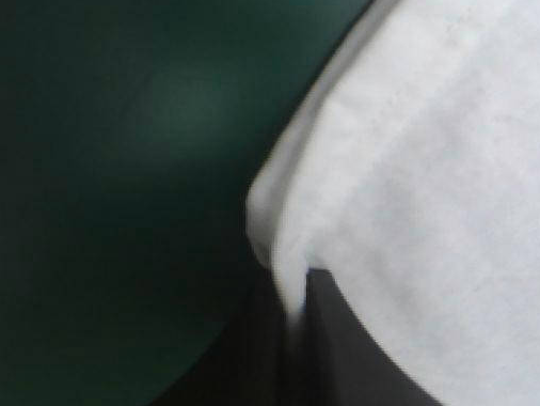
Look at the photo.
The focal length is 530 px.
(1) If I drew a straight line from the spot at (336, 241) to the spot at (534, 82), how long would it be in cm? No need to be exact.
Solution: 5 cm
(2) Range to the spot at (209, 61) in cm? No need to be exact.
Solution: 10 cm
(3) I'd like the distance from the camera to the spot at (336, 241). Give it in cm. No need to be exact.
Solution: 12 cm
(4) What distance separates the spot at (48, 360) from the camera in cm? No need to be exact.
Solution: 12 cm
